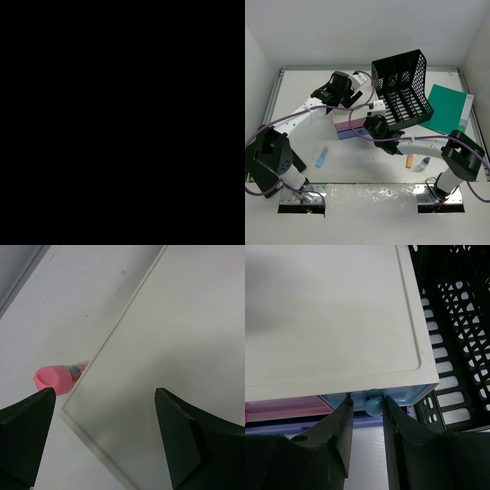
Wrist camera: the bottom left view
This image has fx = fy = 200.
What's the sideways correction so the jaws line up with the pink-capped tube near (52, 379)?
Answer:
6.9 cm left
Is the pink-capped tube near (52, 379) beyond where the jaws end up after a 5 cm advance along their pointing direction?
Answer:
Yes
